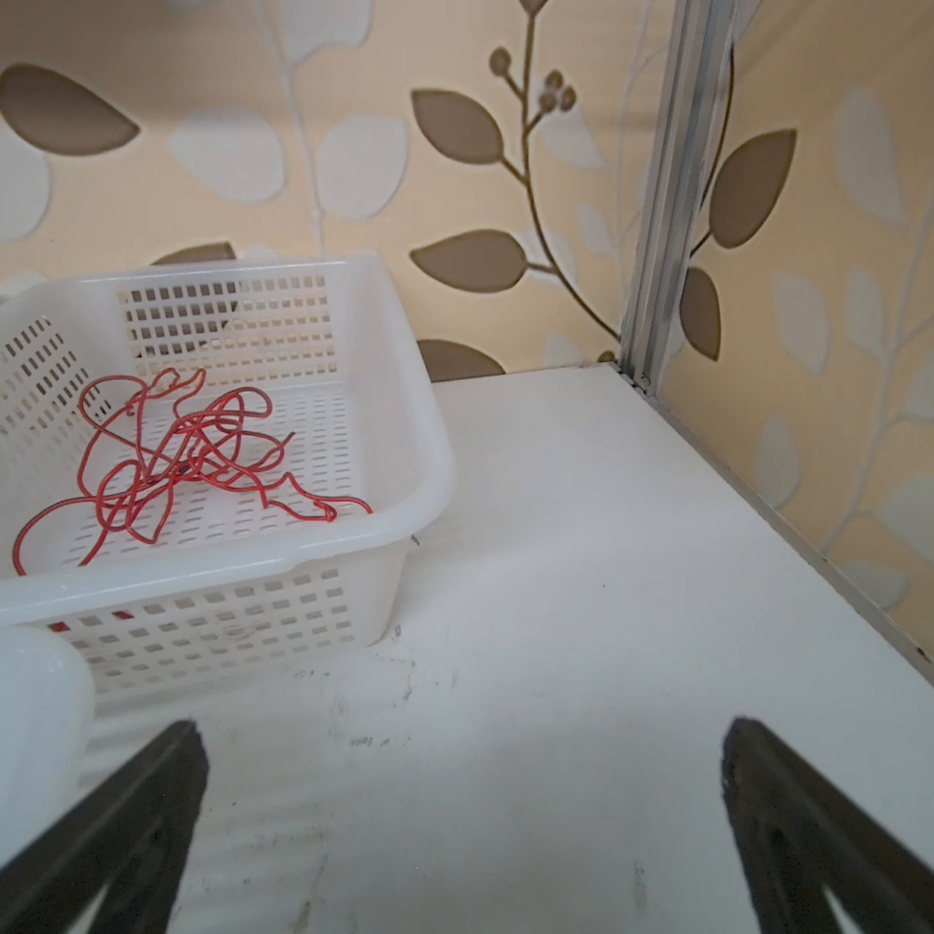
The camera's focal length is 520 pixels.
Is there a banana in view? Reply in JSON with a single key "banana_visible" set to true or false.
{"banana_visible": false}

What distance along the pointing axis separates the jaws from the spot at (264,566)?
69 mm

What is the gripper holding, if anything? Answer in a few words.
Nothing

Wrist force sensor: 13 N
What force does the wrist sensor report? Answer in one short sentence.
The wrist force sensor reads 13 N.

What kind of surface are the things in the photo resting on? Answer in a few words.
A scuffed white surface

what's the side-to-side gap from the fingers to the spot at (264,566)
60 mm to the left

